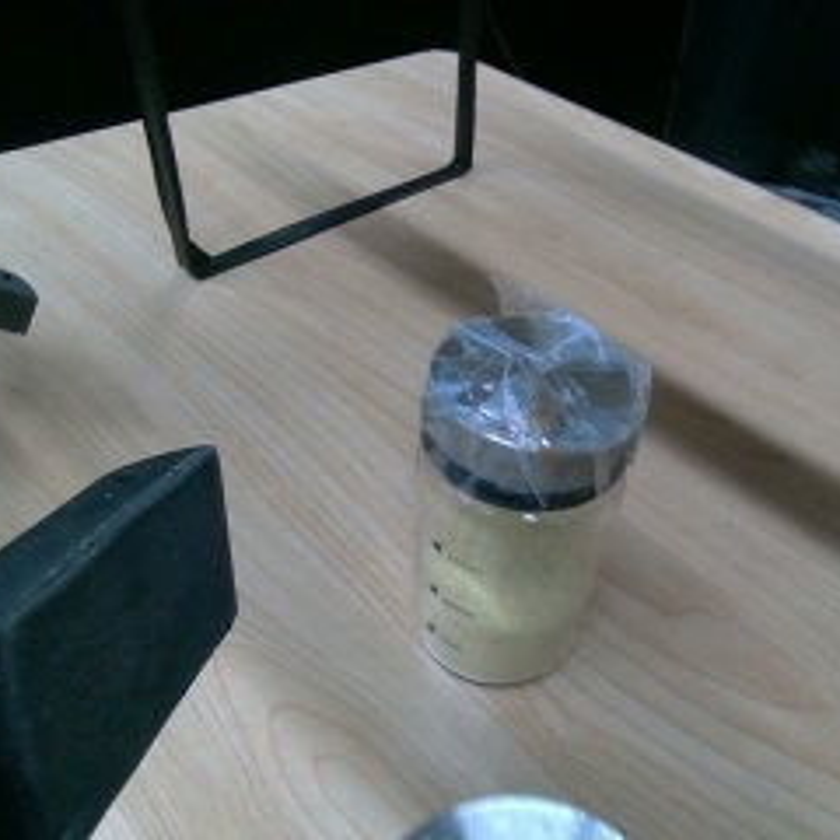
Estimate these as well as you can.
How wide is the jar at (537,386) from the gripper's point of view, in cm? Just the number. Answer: 5.2
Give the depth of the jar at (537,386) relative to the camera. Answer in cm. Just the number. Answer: 18.4
